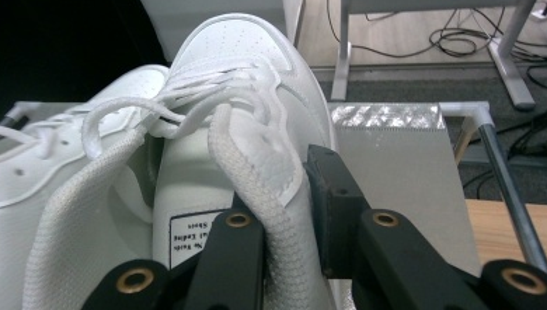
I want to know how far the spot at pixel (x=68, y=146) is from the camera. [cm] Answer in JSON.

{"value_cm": 15.7}

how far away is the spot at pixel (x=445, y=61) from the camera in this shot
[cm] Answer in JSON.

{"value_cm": 156.5}

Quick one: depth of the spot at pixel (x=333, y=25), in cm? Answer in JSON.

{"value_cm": 191.3}

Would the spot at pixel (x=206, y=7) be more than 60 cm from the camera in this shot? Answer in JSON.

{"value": true}

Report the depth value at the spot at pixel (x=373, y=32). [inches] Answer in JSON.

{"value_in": 71.9}

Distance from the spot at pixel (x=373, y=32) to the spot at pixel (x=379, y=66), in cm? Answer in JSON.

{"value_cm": 34.1}

